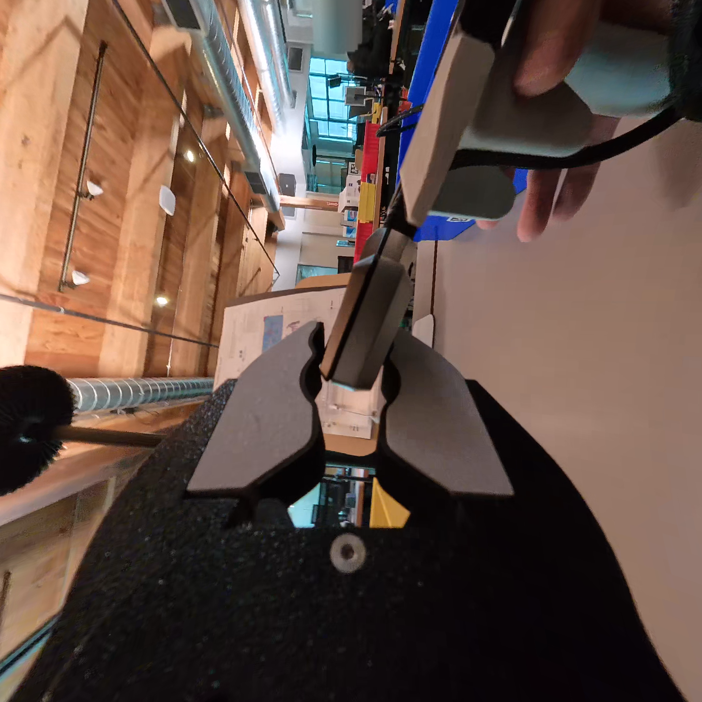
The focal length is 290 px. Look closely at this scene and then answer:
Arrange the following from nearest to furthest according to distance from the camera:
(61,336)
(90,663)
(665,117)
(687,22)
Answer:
(90,663) < (687,22) < (665,117) < (61,336)

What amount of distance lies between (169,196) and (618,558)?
4.291m

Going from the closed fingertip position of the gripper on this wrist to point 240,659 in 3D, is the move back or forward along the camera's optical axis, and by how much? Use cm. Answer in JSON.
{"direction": "back", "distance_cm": 10.4}

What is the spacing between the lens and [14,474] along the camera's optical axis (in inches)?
35.89

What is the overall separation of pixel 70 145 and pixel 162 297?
168.4 centimetres

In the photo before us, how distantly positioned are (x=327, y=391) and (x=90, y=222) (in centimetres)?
364.1

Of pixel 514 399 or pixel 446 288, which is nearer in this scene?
pixel 514 399

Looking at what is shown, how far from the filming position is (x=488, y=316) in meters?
0.347

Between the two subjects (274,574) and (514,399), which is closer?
(274,574)

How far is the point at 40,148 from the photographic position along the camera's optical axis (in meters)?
2.034

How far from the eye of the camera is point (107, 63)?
2.890 m

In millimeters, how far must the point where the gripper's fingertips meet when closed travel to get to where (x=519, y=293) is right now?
223

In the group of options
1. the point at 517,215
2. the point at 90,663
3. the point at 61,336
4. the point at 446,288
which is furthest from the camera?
the point at 61,336

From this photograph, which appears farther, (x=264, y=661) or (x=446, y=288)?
(x=446, y=288)

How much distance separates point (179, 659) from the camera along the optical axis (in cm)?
3.9

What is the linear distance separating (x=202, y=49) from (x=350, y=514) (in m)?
4.838

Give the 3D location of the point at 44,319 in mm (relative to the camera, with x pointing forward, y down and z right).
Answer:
(2509, -269, -2609)

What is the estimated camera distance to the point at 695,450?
135mm

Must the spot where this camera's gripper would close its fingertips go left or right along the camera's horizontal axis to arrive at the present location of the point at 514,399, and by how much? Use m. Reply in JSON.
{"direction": "right", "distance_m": 0.155}

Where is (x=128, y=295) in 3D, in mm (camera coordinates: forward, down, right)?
(3190, -600, -2406)

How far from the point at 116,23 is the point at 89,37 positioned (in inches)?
19.18

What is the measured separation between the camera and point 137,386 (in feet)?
8.541

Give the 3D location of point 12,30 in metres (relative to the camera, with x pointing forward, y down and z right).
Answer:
(2.081, -2.262, -2.393)

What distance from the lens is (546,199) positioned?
167 millimetres

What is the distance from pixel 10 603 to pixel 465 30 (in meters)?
4.285

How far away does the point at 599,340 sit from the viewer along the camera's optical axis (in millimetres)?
192

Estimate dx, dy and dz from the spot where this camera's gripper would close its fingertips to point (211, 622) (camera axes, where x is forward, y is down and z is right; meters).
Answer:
(-0.101, 0.049, -0.019)
